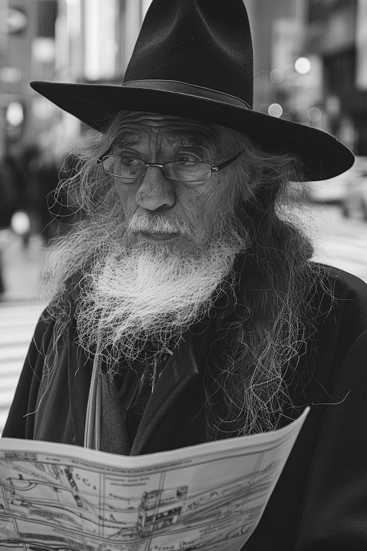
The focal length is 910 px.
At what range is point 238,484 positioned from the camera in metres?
1.20

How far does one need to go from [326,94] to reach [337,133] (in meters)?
4.82

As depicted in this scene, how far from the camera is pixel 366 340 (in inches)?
61.5

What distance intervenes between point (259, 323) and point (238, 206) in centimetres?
31

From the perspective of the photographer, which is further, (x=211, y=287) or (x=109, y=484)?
(x=211, y=287)

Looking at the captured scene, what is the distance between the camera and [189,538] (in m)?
1.18

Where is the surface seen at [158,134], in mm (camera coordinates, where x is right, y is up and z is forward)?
(-49, 275, 1797)

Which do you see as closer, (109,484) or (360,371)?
(109,484)

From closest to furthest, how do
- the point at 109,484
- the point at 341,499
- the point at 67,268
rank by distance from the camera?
the point at 109,484
the point at 341,499
the point at 67,268

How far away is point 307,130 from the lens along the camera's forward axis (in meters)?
1.72

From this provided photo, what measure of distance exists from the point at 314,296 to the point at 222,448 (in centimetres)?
59

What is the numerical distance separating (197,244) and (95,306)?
0.24 meters

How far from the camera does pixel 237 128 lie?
5.77 ft

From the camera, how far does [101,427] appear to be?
159 centimetres

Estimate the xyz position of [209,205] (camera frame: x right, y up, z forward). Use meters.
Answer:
(0.05, 0.14, 1.79)

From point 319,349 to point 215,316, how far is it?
0.70 ft

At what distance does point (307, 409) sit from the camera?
123 centimetres

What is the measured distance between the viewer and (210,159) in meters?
1.80

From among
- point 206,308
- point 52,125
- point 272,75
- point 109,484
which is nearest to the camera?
point 109,484

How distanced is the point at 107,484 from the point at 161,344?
1.99ft

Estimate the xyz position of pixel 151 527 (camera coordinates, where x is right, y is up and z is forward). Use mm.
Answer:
(-40, -319, 1130)

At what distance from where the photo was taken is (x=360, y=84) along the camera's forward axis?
58117 mm

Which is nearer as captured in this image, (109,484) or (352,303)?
(109,484)
